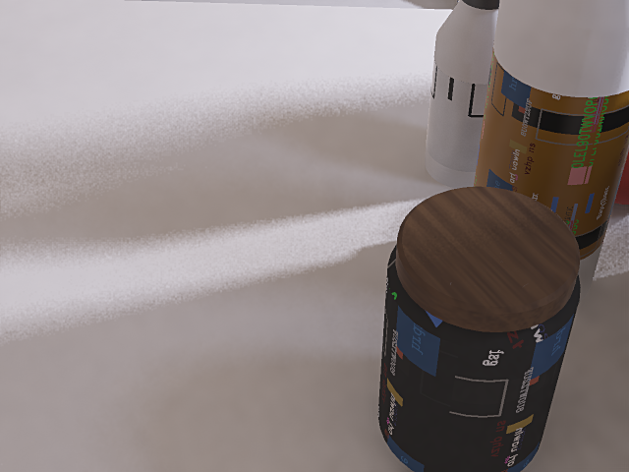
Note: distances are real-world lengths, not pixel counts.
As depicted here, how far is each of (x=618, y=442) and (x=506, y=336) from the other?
13.7 centimetres

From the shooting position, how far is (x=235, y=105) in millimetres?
693

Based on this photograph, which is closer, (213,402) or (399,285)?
(399,285)

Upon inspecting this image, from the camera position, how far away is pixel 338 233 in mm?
596

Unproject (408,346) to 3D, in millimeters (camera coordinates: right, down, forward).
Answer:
(40, 47, 413)

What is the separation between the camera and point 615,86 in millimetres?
440

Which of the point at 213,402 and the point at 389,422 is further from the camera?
the point at 213,402

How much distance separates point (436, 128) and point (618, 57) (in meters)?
0.187

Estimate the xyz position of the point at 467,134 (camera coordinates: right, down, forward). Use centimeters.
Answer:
(9.4, -6.3, 59.4)

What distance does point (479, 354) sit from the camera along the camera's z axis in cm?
39.1

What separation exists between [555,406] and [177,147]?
308 mm

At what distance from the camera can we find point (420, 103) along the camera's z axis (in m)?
0.693

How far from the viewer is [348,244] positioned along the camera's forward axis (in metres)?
0.589

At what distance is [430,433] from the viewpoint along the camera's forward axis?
438mm

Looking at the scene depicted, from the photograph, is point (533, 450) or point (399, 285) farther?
point (533, 450)

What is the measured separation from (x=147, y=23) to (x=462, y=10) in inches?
12.28

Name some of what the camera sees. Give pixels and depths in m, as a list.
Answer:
- jar [475, 329]: 0.387 m

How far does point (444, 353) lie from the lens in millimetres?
398
